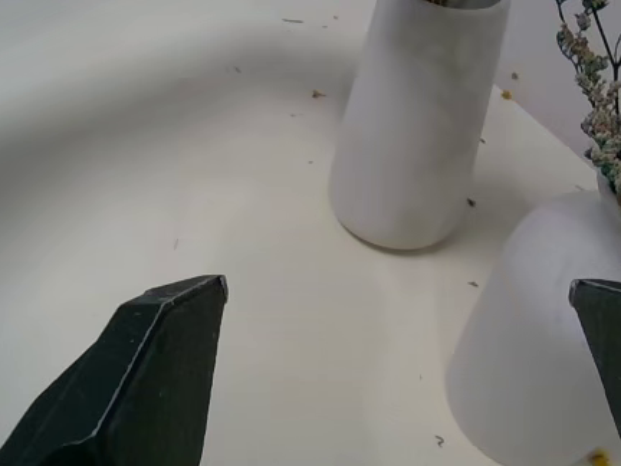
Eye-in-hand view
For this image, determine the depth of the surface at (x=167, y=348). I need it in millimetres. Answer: 75
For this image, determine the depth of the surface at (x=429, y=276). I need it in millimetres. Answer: 319
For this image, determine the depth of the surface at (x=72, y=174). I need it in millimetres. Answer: 341
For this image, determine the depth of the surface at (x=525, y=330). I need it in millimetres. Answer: 200
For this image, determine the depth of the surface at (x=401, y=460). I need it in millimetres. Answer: 248
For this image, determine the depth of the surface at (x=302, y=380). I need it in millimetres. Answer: 269
